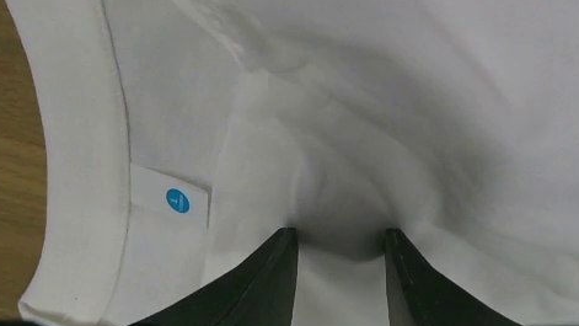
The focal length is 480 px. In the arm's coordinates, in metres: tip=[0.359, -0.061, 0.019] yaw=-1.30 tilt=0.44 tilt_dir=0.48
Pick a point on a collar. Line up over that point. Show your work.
Collar: at (80, 126)
Going straight down, the gripper lands at: (340, 234)
Gap right in the picture ≈ -0.081 m
Gap up in the picture ≈ 0.033 m
Picture right, in the arm's axes = (cos(yaw), sin(yaw)) = (cos(-1.30), sin(-1.30)) = (0.267, -0.964)
Picture up, in the arm's axes = (-sin(yaw), cos(yaw)) = (0.964, 0.267)
Move = gap right × picture right + gap up × picture up = -0.081 × (0.267, -0.964) + 0.033 × (0.964, 0.267) = (0.010, 0.087) m
Goal = tip + move = (0.359, -0.061) + (0.010, 0.087) = (0.369, 0.026) m
Distance to move = √(0.010² + 0.087²) = 0.088 m
Lined up to begin with (within 0.02 m)? 0.088 ≥ 0.02, so no
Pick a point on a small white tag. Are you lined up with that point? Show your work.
Small white tag: at (182, 202)
Going straight down, the gripper lands at: (340, 234)
Gap right in the picture ≈ -0.053 m
Gap up in the picture ≈ 0.008 m
Picture right, in the arm's axes = (cos(yaw), sin(yaw)) = (cos(-1.30), sin(-1.30)) = (0.267, -0.964)
Picture up, in the arm's axes = (-sin(yaw), cos(yaw)) = (0.964, 0.267)
Move = gap right × picture right + gap up × picture up = -0.053 × (0.267, -0.964) + 0.008 × (0.964, 0.267) = (-0.006, 0.053) m
Goal = tip + move = (0.359, -0.061) + (-0.006, 0.053) = (0.353, -0.008) m
Distance to move = √((-0.006)² + 0.053²) = 0.053 m
Lined up (within 0.02 m)? 0.053 ≥ 0.02, so no
